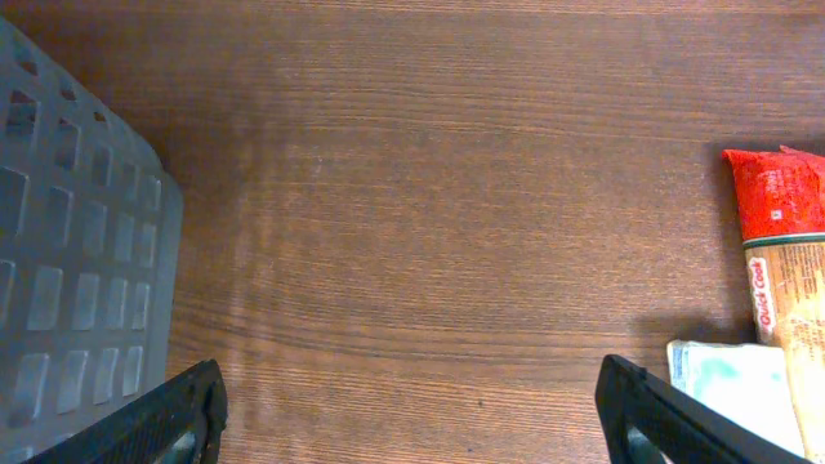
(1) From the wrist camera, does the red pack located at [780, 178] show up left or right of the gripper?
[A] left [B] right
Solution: [B]
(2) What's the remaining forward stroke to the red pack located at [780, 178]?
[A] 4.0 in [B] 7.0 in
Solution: [B]
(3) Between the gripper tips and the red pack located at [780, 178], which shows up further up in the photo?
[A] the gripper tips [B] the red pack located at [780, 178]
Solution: [B]
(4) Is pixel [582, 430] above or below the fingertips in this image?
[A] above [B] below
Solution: [B]
